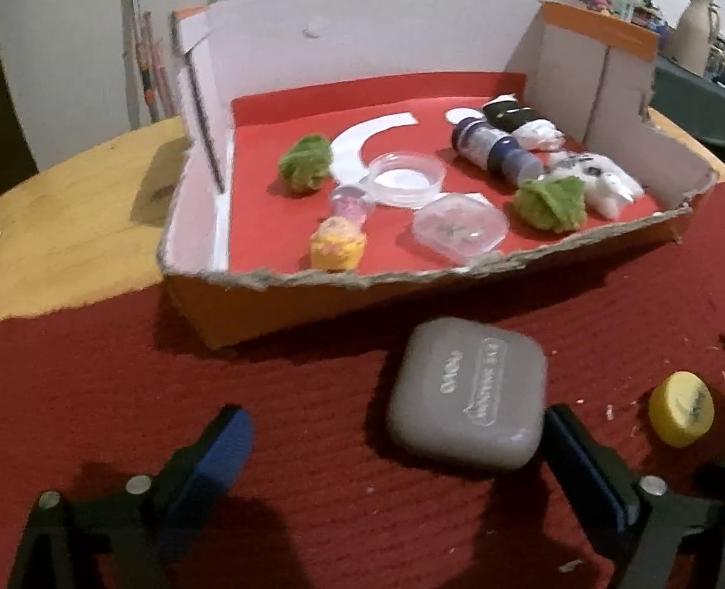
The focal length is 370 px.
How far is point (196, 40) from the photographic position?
145mm

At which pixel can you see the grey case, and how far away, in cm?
[467,399], 9.6 cm

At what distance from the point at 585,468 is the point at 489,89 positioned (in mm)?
294

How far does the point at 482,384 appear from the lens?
0.098 meters

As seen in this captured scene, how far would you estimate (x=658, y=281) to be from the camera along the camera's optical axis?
0.143m

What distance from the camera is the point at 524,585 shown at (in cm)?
7.4

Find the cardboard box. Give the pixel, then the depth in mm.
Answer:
[594, 66], 191 mm

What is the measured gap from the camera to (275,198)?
0.610 ft

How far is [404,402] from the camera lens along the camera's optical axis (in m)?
0.098

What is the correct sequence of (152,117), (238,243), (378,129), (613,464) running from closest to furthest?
(613,464)
(238,243)
(378,129)
(152,117)

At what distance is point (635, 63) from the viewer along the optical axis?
0.508 ft

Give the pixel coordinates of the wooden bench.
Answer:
(68, 224)

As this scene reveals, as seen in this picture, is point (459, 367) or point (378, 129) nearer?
point (459, 367)

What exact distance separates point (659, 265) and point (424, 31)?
0.226 meters

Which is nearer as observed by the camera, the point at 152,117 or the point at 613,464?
the point at 613,464

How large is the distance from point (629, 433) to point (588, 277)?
74 millimetres

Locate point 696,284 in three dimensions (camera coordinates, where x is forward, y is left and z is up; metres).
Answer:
(0.140, -0.181, 0.007)

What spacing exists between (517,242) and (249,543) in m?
0.156

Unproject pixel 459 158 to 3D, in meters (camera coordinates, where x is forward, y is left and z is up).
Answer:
(0.210, -0.058, 0.084)

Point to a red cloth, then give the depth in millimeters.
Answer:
(334,490), 98 millimeters

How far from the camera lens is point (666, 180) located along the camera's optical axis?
16.5 cm
